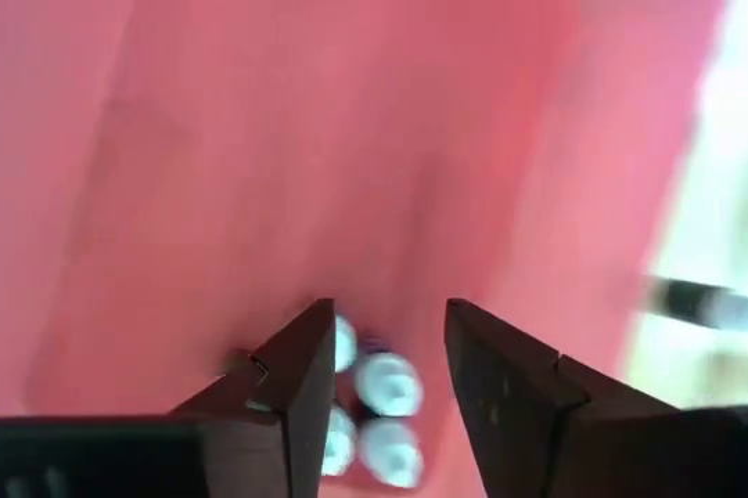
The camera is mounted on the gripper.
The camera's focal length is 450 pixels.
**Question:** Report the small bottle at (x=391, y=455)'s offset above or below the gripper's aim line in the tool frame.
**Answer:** 58 mm down

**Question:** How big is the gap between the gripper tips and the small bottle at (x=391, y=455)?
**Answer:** around 60 mm

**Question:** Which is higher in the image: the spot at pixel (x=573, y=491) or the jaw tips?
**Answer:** the jaw tips

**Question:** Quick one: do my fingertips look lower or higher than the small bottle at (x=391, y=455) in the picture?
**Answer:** higher

